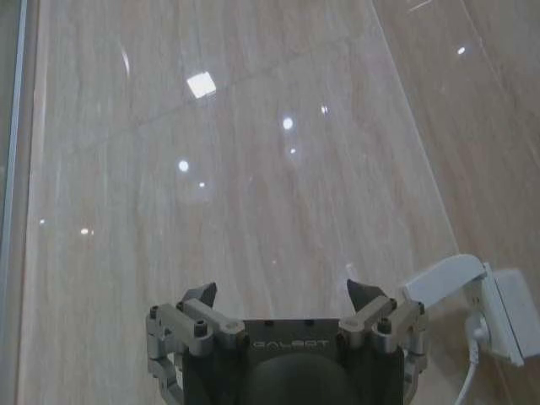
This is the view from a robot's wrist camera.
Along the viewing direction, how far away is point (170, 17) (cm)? about 79.6 cm
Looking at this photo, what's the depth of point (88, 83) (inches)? about 31.2 in
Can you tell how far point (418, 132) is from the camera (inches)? about 22.0 in
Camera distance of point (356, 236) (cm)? about 52.7 cm
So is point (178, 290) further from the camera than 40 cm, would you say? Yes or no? yes
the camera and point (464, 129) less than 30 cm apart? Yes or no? no
